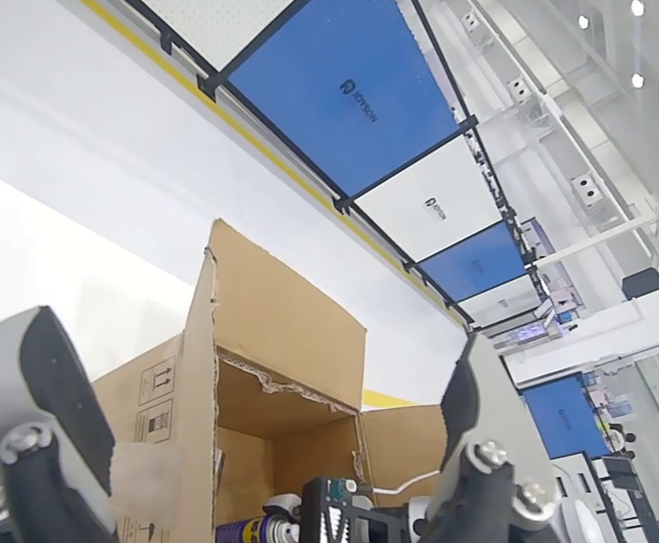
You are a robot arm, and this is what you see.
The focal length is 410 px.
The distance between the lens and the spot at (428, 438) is 0.51 m.
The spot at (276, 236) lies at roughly 2.32 m from the camera.
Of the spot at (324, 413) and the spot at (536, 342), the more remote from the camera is the spot at (536, 342).
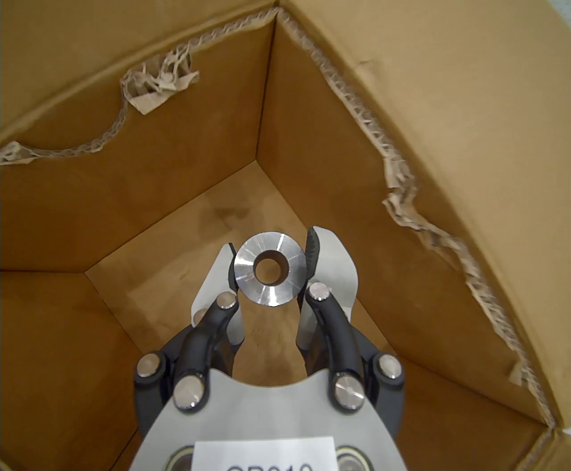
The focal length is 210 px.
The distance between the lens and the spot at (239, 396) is 0.06 m.
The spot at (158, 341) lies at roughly 0.22 m from the camera.
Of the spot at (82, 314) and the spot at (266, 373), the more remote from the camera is the spot at (266, 373).
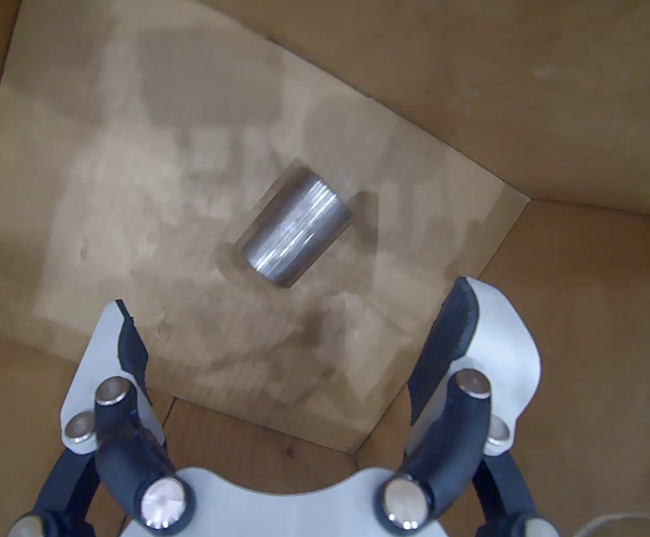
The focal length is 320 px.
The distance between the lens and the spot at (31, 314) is 0.19 m.
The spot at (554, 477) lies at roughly 0.13 m from the camera.
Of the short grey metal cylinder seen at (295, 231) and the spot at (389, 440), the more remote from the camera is the spot at (389, 440).
